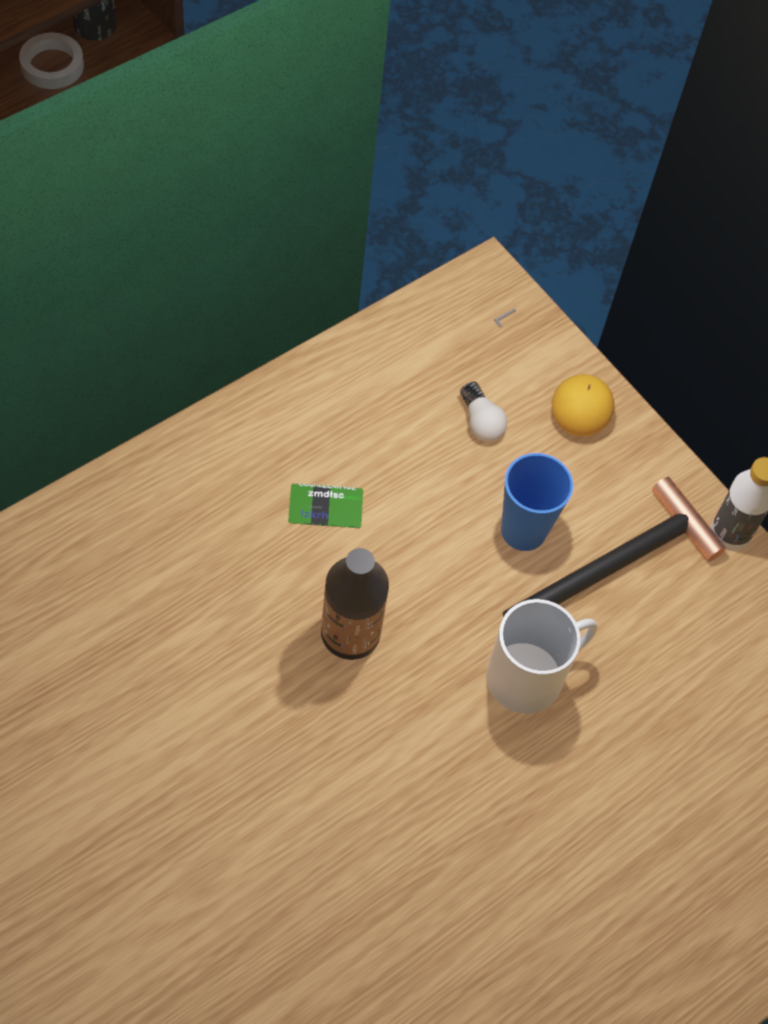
Q1. What distance separates the bottle near (x=354, y=605) from the camera (m)?
A1. 1.69

Q2. distance camera the hammer near (x=639, y=546)
[m]
A2. 1.87

Q3. Estimate depth: the card near (x=325, y=505). [m]
A3. 1.90

Q4. From the camera's point of view, which is nearer: point (x=714, y=466) or point (x=29, y=329)?
A4. point (x=29, y=329)

Q5. Need depth of point (x=321, y=636) from the camera. [m]
A5. 1.81

Q6. How far apart are the hammer near (x=639, y=546) and the bottle near (x=354, y=605) in real space, point to point (m)?
A6. 0.38

Q7. Give the depth of point (x=720, y=473) relative to the camera. [m]
A7. 2.56

Q8. When you look at this photo, can you tell me which of the two, point (x=177, y=339) or point (x=747, y=486), is positioned farther away from the camera that took it?
A8. point (x=177, y=339)

